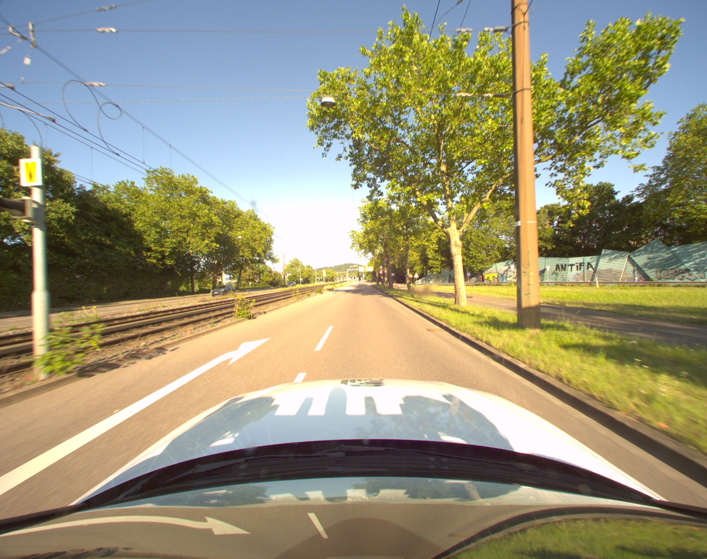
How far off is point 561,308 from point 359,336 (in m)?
10.0

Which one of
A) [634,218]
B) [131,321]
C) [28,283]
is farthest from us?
[634,218]

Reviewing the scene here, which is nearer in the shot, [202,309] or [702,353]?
[702,353]

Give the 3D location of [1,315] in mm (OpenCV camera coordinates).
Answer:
(-23383, 2377, 18129)

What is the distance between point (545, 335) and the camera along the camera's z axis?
5.77 m

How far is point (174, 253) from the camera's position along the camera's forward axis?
125 ft

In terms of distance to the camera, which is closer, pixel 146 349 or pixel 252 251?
pixel 146 349

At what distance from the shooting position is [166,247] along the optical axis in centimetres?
3485

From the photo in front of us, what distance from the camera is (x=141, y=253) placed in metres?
32.5

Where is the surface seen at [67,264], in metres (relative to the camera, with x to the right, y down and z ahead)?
(-25.77, -1.32, 24.48)

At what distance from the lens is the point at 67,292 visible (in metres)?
25.1

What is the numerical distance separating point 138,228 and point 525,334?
129 feet

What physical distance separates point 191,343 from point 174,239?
3601cm

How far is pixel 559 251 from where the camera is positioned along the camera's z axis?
131 feet

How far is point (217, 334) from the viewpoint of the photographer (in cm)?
770

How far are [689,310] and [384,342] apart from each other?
508 inches

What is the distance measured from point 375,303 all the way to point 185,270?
37187 millimetres

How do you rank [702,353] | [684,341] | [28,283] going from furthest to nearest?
[28,283], [684,341], [702,353]

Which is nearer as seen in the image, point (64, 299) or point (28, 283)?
point (28, 283)

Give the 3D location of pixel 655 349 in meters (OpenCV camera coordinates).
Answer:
(5.57, 1.27, 4.77)

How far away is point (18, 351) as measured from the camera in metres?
6.17

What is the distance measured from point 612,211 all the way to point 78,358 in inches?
2081

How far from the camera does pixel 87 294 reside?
89.3 feet
